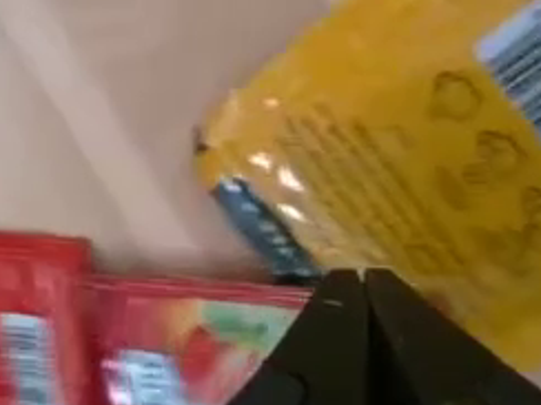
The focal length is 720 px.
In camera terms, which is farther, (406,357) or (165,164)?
(165,164)

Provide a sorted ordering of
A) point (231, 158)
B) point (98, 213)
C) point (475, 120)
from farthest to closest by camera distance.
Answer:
point (98, 213)
point (231, 158)
point (475, 120)

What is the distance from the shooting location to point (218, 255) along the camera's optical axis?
0.464ft

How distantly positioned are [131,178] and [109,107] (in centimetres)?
1.5

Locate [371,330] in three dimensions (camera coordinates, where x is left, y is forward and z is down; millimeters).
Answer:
(-13, 89, 16)

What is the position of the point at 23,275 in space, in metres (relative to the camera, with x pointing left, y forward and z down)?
(0.054, 0.160, 0.016)

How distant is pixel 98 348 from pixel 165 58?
63 millimetres

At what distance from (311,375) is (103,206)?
0.09m

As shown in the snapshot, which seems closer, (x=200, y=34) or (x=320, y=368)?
(x=320, y=368)

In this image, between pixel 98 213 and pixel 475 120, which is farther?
pixel 98 213

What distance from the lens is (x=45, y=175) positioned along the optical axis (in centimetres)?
15.5

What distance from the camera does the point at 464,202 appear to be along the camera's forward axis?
11.1 cm

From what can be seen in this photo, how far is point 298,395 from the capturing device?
0.07m

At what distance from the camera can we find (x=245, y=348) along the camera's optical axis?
0.453 ft

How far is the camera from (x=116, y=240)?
15.1cm

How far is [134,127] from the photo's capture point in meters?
0.14

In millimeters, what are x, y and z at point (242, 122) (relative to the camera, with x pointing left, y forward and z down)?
(5, 126, -14)

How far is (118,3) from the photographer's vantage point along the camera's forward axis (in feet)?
0.45

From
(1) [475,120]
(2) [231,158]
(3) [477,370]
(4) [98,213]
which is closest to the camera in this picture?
(3) [477,370]

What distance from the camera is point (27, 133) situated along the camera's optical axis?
154mm

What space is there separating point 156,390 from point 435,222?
0.07m

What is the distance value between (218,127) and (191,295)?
3.4cm

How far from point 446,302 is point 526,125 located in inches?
1.26
